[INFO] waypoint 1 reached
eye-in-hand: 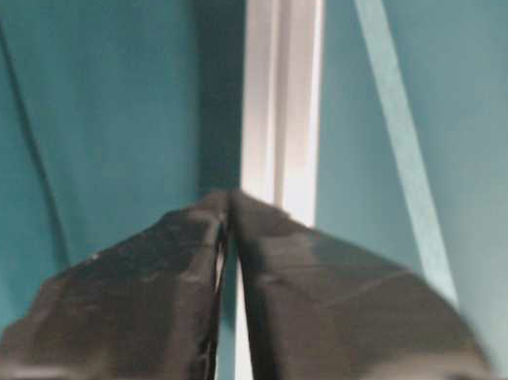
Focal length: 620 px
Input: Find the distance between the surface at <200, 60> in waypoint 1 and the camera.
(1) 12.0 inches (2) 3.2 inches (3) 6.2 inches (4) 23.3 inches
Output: 1
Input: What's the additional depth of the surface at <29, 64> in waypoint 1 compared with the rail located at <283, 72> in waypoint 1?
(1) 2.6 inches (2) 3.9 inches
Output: 1
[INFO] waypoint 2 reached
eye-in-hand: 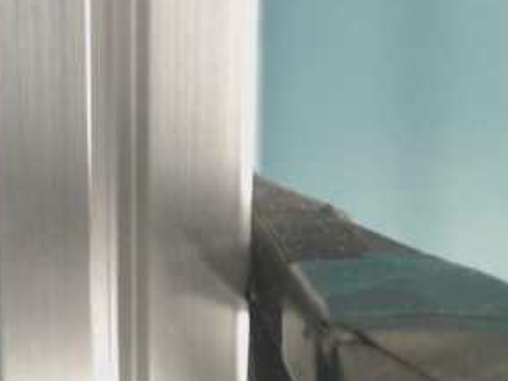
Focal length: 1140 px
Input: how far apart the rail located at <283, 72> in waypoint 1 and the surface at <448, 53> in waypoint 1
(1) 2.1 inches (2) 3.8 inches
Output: 2
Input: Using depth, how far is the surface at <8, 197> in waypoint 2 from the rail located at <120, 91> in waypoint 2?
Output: 0.7 inches
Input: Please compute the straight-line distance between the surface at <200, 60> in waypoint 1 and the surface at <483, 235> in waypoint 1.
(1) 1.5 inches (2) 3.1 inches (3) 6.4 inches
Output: 3
